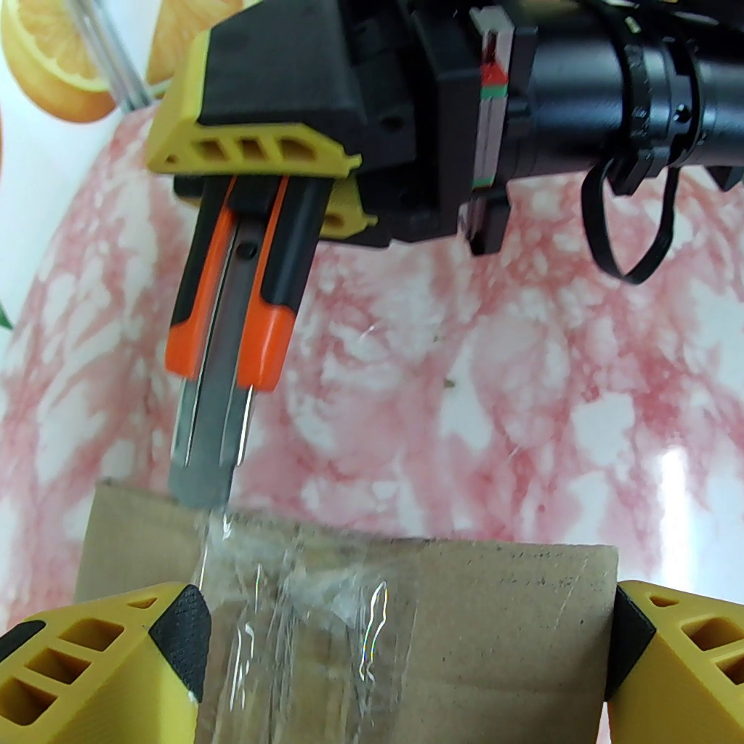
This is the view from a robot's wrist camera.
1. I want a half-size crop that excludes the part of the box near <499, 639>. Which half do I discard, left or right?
right
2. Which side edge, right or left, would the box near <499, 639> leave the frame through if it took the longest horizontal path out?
left
